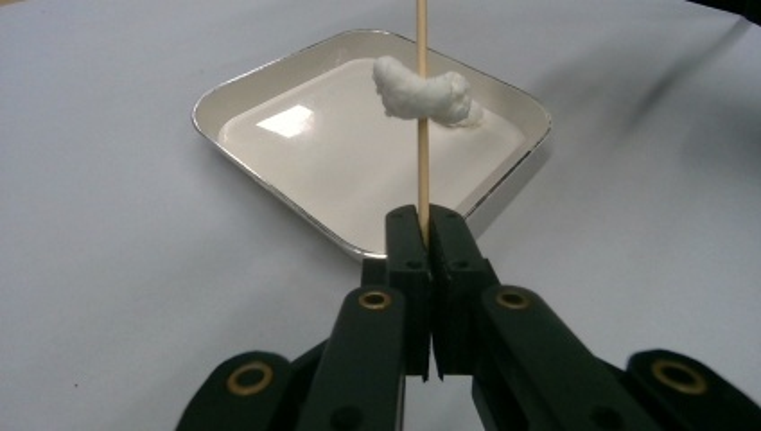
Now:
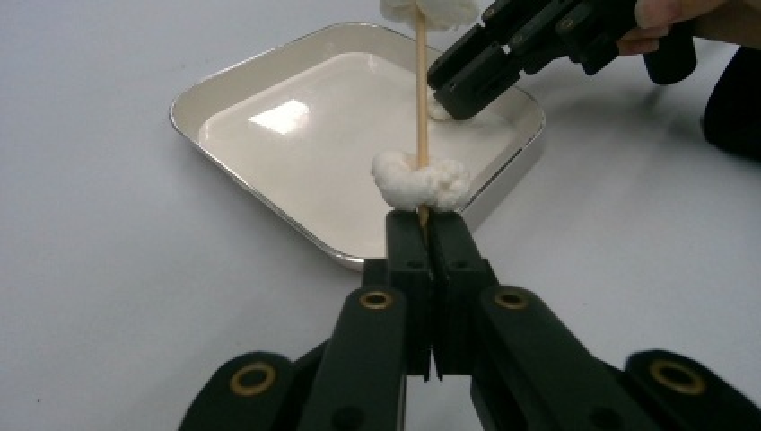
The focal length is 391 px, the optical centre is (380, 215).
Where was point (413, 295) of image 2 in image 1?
on the gripper
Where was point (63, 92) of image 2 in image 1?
[89, 96]
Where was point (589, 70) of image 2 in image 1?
moved
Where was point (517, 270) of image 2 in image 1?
[525, 268]
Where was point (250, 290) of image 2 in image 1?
[270, 283]
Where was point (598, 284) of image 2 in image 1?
[605, 281]
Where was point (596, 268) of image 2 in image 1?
[603, 265]
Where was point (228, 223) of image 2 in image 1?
[249, 220]
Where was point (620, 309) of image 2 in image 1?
[626, 305]
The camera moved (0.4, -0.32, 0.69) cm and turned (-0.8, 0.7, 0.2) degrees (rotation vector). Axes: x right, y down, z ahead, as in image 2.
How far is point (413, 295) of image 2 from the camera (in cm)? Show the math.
In image 1: it moves with the camera, so can't triangulate
Estimated depth ≈ 7.9 cm
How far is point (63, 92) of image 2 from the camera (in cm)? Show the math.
In image 1: (89, 96)
Lens distortion: small
Without the rotation = (89, 96) rotated by (0.8, -0.7, -0.2) degrees = (80, 90)
Shift in x = 80 − 63 = 17 px
Pixels from centre = 80 − 380 = -300 px
Depth = (focal length × move right − pixels from centre × move ahead) ÷ shift = (391 × 0.4 − (-300) × 0.69) ÷ 17 = (156.4 − (-207)) ÷ 17 = 363.4 ÷ 17 = 21.4 cm
